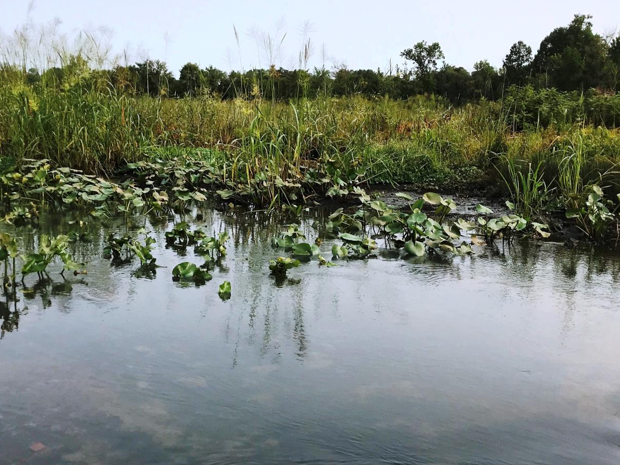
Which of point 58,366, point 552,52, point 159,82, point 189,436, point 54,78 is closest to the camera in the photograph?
point 189,436

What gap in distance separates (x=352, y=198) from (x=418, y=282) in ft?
13.4

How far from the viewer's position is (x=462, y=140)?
447 inches

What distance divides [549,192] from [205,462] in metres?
7.53

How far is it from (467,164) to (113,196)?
546cm

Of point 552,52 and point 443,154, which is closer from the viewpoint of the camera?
point 443,154

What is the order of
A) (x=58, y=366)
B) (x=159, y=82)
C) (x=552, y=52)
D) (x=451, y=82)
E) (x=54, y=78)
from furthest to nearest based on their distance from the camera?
(x=552, y=52) > (x=451, y=82) > (x=159, y=82) > (x=54, y=78) > (x=58, y=366)

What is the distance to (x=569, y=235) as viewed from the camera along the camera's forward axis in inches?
294

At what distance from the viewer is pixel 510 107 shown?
44.7ft

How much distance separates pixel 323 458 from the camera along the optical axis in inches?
91.4

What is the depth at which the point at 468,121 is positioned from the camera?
13.1 m

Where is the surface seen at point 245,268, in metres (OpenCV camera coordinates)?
(-0.51, 0.29, 5.25)

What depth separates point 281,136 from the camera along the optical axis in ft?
28.2

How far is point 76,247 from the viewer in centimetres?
574

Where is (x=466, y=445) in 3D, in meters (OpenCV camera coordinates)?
(0.59, 0.80, 2.46)

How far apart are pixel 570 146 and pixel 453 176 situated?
175cm

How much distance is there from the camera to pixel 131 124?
9722mm

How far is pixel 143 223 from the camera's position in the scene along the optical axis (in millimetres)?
7107

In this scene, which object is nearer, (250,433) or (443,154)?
(250,433)

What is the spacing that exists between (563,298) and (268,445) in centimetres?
305

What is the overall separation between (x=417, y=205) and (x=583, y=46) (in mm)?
24903

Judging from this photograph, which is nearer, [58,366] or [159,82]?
[58,366]

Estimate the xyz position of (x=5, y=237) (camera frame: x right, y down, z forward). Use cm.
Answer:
(-200, 4, 433)
